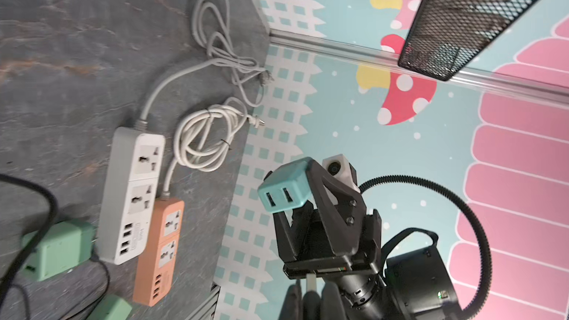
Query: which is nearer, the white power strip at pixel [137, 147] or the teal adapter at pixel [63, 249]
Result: the teal adapter
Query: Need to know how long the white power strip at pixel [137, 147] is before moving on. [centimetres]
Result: 15.6cm
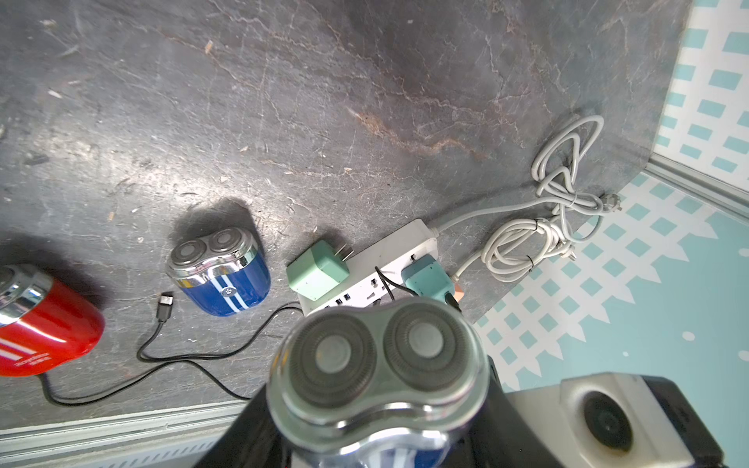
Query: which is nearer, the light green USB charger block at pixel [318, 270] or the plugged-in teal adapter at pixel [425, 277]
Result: the light green USB charger block
